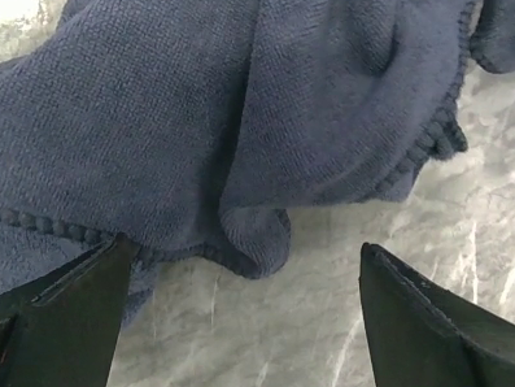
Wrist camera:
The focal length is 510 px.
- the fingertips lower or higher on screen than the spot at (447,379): higher
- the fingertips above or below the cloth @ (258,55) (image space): below
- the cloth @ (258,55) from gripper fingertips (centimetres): 5.6
